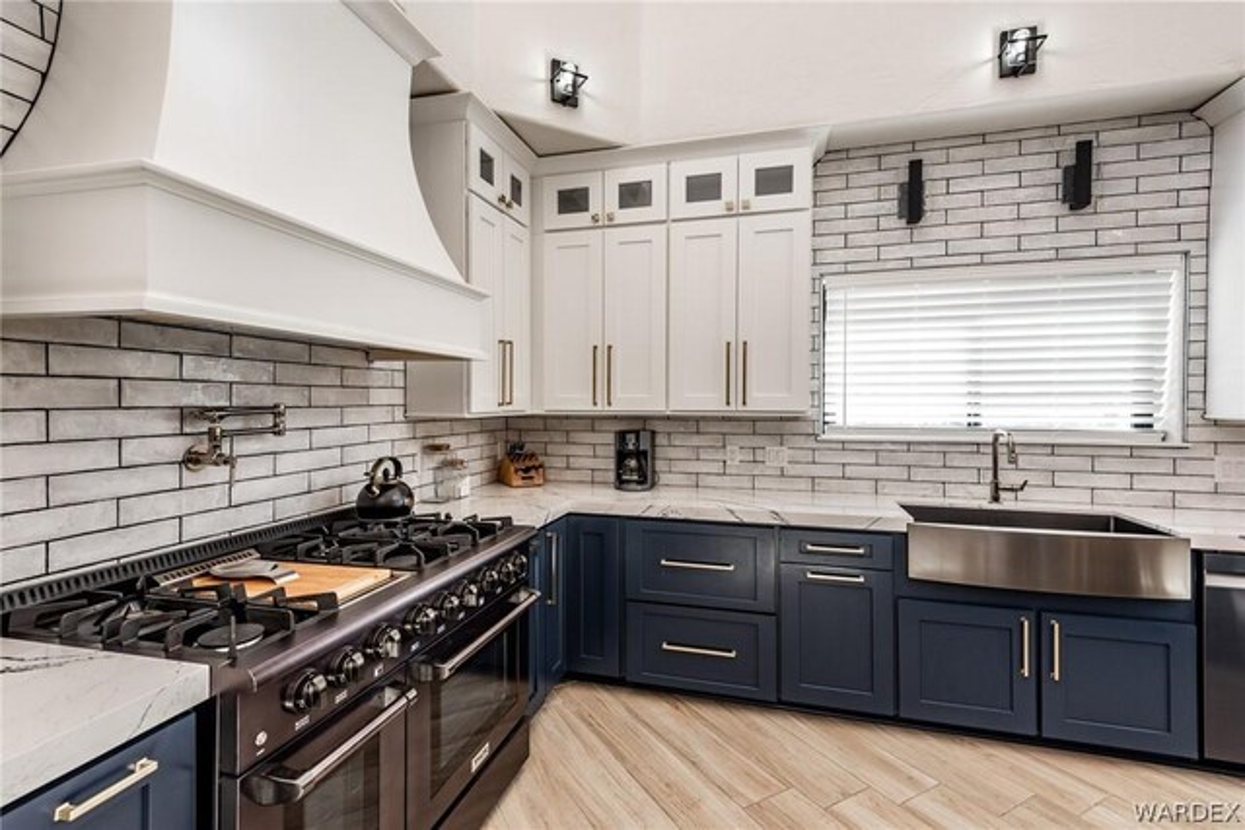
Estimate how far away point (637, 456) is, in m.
3.322
